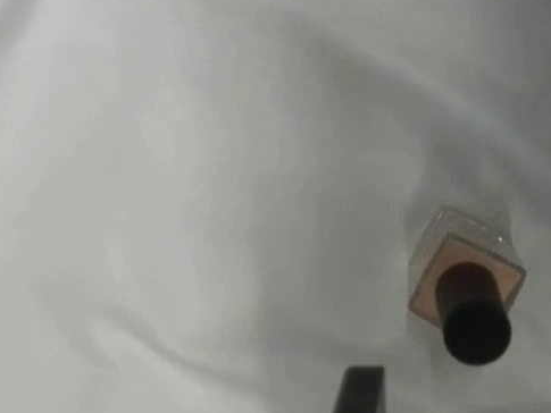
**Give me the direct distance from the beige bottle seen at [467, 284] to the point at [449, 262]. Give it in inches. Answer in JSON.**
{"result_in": 0.7}

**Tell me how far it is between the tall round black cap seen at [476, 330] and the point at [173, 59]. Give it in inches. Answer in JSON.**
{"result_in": 5.2}

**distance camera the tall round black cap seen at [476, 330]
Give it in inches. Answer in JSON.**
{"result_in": 7.8}

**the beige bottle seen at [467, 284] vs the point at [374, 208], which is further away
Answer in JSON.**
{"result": "point at [374, 208]"}

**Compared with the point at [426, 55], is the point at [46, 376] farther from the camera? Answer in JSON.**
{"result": true}

